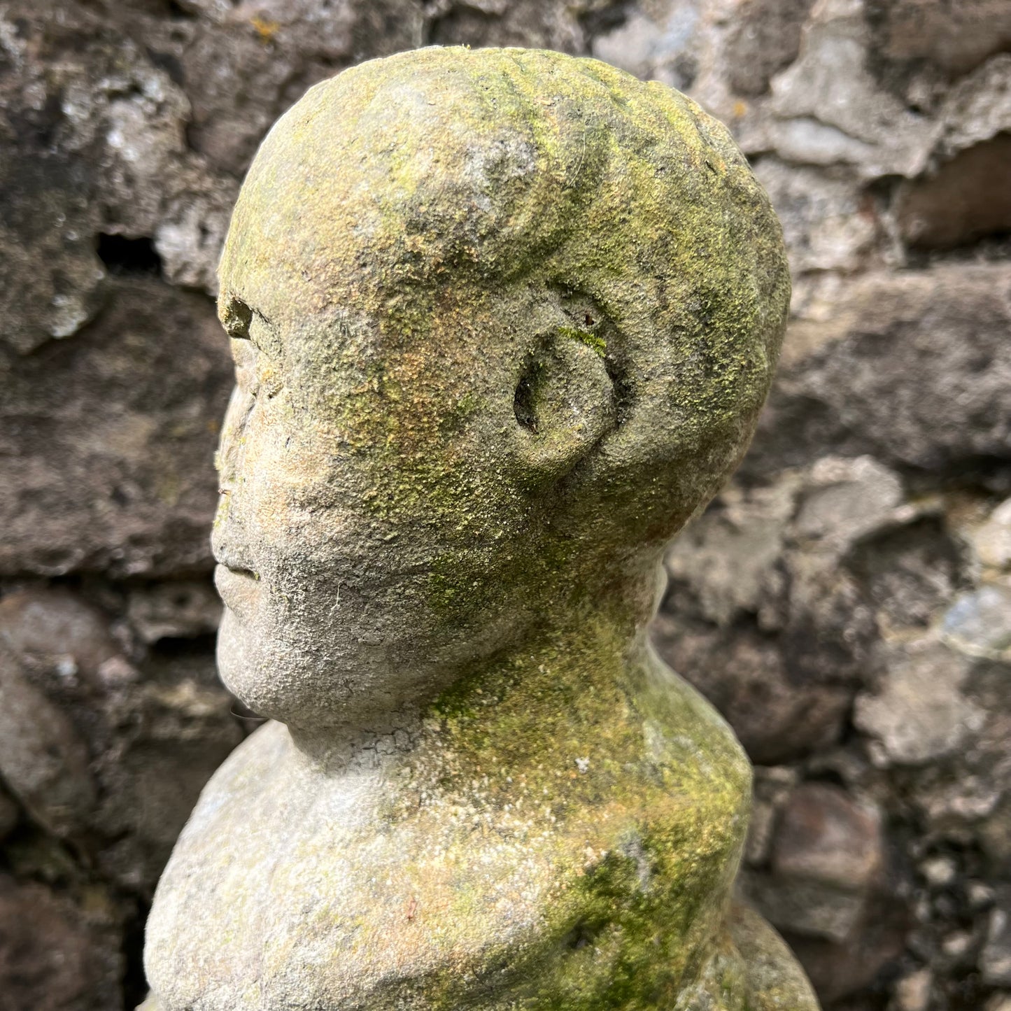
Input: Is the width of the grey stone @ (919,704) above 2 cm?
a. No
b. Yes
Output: b. Yes
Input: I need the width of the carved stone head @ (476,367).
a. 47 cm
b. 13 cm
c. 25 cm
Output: b. 13 cm
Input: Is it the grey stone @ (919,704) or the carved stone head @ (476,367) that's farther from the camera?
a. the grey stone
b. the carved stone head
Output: a. the grey stone
